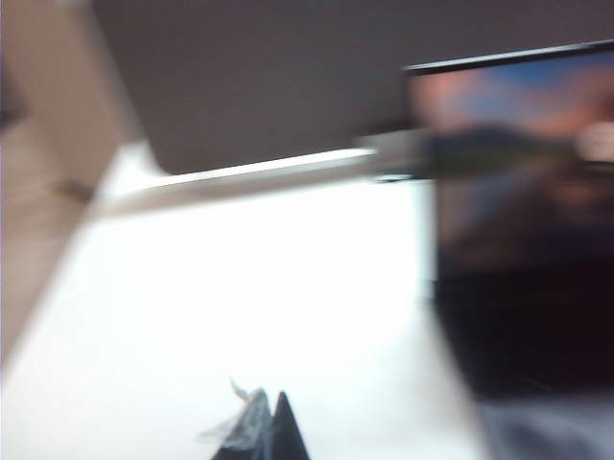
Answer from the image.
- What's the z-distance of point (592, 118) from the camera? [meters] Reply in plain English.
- The z-distance from the camera to point (592, 118) is 0.383 meters.
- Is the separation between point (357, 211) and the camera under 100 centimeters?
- Yes
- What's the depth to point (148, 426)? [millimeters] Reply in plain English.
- The camera is separated from point (148, 426) by 409 millimeters.
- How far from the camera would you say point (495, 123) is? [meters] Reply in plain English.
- The camera is separated from point (495, 123) by 0.382 meters.
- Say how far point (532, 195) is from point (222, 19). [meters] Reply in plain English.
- Point (532, 195) and point (222, 19) are 0.509 meters apart.
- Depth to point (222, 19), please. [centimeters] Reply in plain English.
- From where the picture was taken, point (222, 19) is about 65.8 centimeters away.
